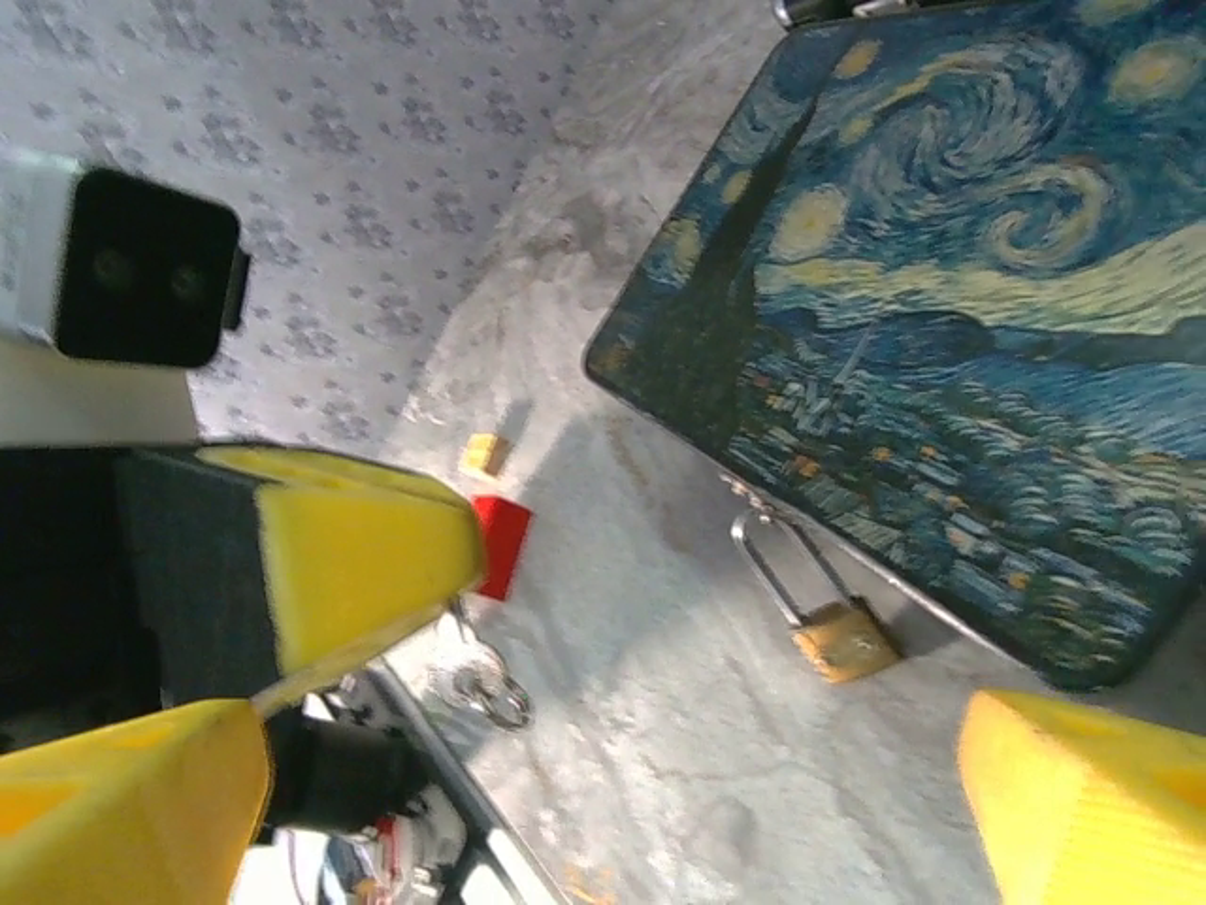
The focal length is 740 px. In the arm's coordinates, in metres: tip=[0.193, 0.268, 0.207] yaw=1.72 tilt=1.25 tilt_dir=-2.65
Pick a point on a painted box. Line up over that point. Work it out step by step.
Painted box: at (943, 338)
Where the gripper would land: (972, 836)
Offset right in the image ≈ 0.032 m (measured parallel to the ground, though from here the point appears left of the landing spot)
Offset up in the image ≈ 0.120 m
Image right, in the arm's axes = (cos(yaw), sin(yaw)) = (cos(1.72), sin(1.72)) = (-0.149, 0.989)
Image up, in the arm's axes = (-sin(yaw), cos(yaw)) = (-0.989, -0.149)
Move = offset right · image right + offset up · image up = 0.032 · (-0.149, 0.989) + 0.120 · (-0.989, -0.149) = (-0.123, 0.014) m
New position = tip + move = (0.193, 0.268) + (-0.123, 0.014) = (0.070, 0.282) m
Length of the move = √((-0.123)² + 0.014²) = 0.124 m
Lined up before the move (within 0.02 m)? 0.124 ≥ 0.02, so no
